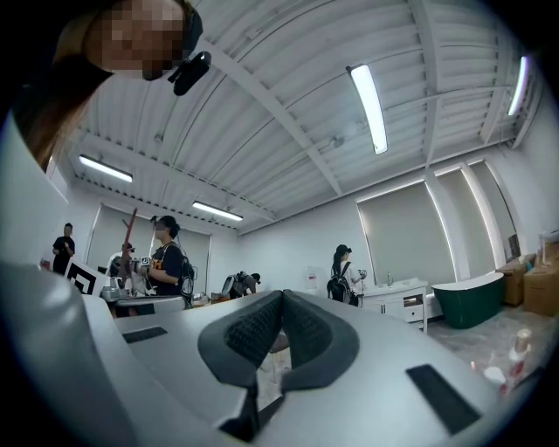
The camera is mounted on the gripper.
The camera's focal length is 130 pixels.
Prompt: Depth to the surface at column 287, row 264, please. Answer in metres. Reply in plain English.
Response: The surface at column 287, row 264 has a depth from the camera of 3.60 meters.

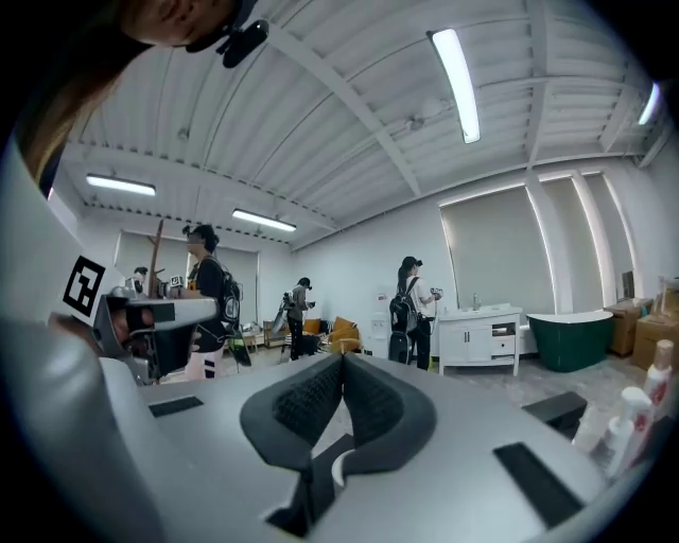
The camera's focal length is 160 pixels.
Prompt: Depth to the surface at column 358, row 203, please. Answer in metres. Reply in plain English.
Response: The surface at column 358, row 203 has a depth from the camera of 3.23 meters.

